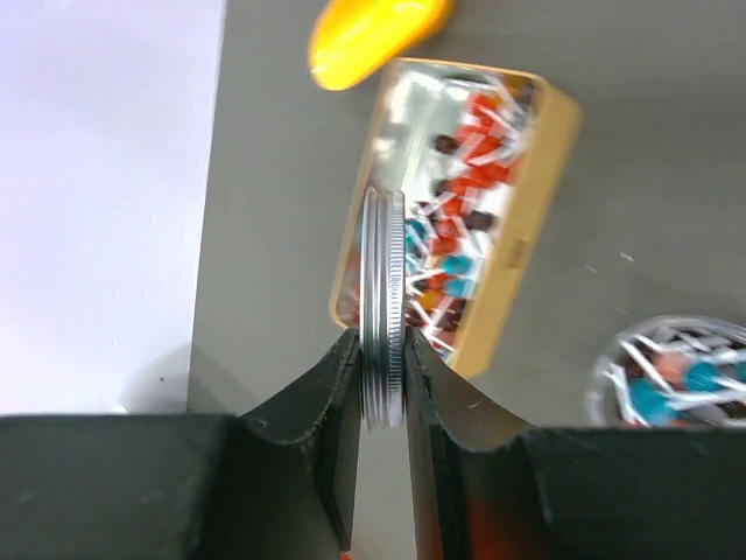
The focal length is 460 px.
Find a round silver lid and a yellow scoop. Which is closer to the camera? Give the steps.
Round silver lid: at (381, 256), depth ≈ 12.7 cm
Yellow scoop: at (358, 34), depth ≈ 32.0 cm
Comparison: 12.7 < 32.0
Answer: round silver lid
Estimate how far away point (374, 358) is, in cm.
12.5
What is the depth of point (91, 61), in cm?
47.0
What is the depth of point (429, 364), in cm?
10.8
